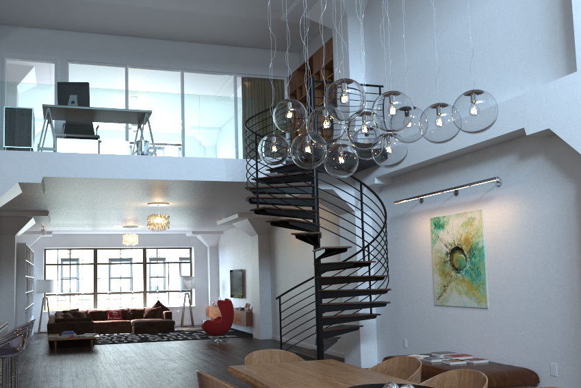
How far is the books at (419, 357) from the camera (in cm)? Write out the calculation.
Edges: (408, 356), (429, 357)
Real size: about 26.4 cm
Apparent size = sqrt((429 - 408)^2 + (357 - 356)^2) = 21 px
Focal length: about 610 px
Depth = focal length * real size / apparent size = 610 * 26.4 / 21 = 766.9 cm
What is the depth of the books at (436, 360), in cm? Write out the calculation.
Edges: (423, 359), (449, 359)
Real size: about 30.6 cm
Apparent size = 449 - 423 = 26 px
Depth = focal length * real size / apparent size = 610 * 30.6 / 26 = 717.9 cm
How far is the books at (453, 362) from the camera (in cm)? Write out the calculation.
Edges: (442, 362), (466, 362)
Real size: about 28.1 cm
Apparent size = 466 - 442 = 24 px
Depth = focal length * real size / apparent size = 610 * 28.1 / 24 = 714.2 cm
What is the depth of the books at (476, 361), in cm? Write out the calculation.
Edges: (465, 360), (489, 360)
Real size: about 27.2 cm
Apparent size = 489 - 465 = 24 px
Depth = focal length * real size / apparent size = 610 * 27.2 / 24 = 691.3 cm
